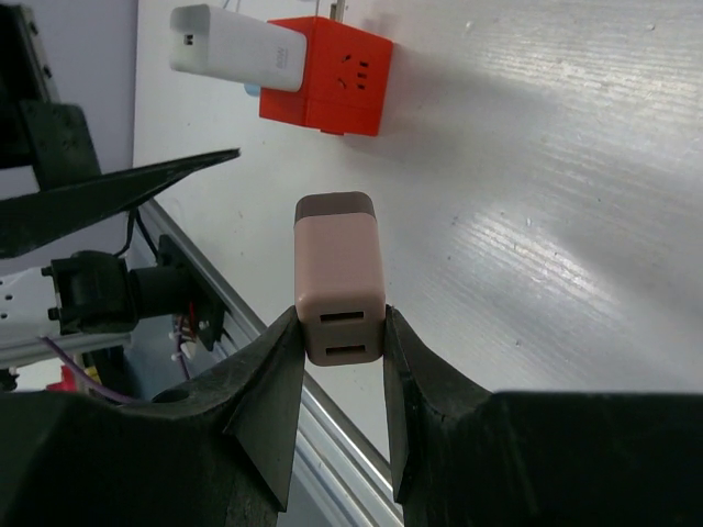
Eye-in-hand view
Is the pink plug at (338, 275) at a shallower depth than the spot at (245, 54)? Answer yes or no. Yes.
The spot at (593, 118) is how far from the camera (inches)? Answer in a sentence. From the viewpoint of this photo, the spot at (593, 118) is 7.2 inches away.
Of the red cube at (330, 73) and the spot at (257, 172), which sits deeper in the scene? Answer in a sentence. As for the red cube at (330, 73) and the spot at (257, 172), the farther away is the spot at (257, 172).
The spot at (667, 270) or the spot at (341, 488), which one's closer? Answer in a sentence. Between the spot at (341, 488) and the spot at (667, 270), the one closer to the camera is the spot at (341, 488).
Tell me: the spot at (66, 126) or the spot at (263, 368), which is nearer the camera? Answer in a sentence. Between the spot at (66, 126) and the spot at (263, 368), the one that comes first in depth is the spot at (263, 368).
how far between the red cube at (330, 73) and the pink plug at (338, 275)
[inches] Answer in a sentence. In the real scene, the red cube at (330, 73) and the pink plug at (338, 275) are separated by 6.5 inches, point to point.
